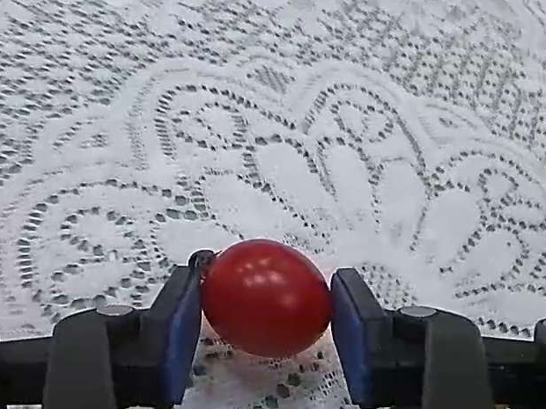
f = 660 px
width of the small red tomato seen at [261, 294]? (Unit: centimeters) ~3.0 cm.
